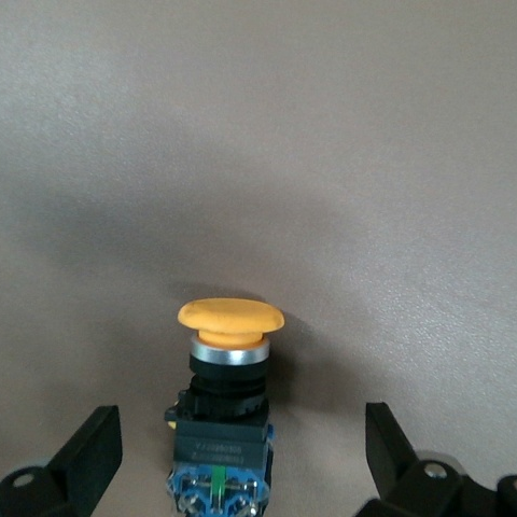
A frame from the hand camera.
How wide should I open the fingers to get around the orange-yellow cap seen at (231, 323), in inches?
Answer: 0.7in
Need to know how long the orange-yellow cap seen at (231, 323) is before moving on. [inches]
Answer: 1.4in
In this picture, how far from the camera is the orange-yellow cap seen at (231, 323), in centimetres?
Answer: 14.1cm
